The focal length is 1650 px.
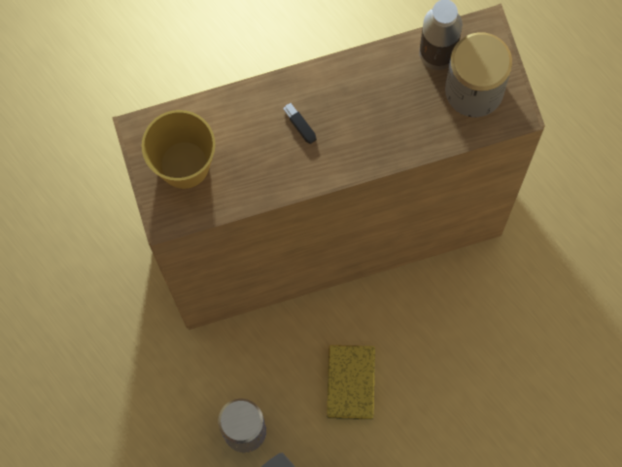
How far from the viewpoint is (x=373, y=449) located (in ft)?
8.245

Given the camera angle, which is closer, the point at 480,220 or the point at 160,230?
the point at 160,230

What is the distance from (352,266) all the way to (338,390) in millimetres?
193

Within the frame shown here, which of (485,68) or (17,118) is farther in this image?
(17,118)

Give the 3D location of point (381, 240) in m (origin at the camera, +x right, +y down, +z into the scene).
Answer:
(0.102, 0.011, 2.380)

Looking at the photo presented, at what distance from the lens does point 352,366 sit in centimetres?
251.6

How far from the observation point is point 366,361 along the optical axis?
99.12 inches

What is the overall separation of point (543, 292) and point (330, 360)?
0.352 metres

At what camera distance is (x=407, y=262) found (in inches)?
101.22

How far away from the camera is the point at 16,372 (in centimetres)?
255.0

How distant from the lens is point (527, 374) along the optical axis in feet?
8.328

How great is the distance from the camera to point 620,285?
2.571 metres

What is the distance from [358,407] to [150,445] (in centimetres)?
32.4

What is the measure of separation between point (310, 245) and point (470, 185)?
9.36 inches

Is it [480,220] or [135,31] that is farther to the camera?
[135,31]

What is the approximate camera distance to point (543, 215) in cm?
260.1

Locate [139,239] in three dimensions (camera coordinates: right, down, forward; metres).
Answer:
(-0.271, 0.010, 2.600)
